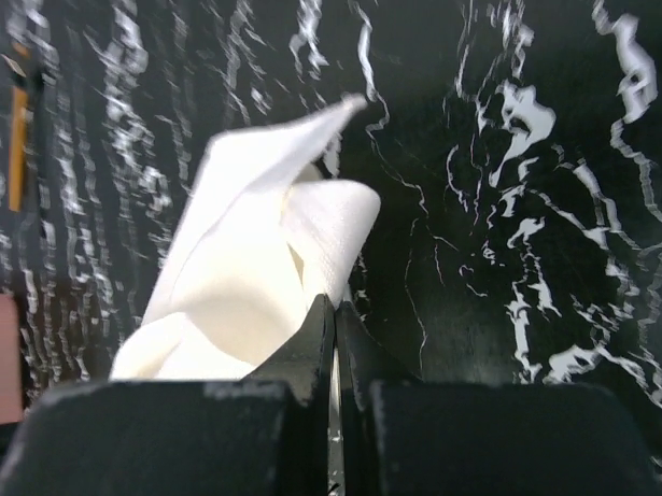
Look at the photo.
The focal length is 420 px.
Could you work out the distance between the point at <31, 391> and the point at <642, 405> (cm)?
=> 61
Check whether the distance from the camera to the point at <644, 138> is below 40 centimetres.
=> yep
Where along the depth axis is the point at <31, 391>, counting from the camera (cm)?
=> 51
